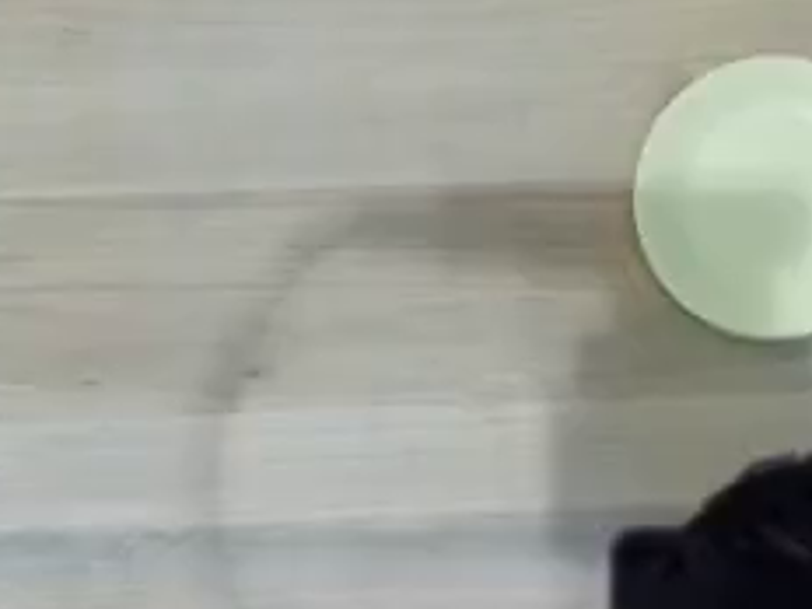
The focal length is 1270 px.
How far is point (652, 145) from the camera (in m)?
0.53
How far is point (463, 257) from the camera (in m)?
0.53
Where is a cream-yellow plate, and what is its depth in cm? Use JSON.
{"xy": [778, 173], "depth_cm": 52.9}
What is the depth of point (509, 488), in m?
0.54
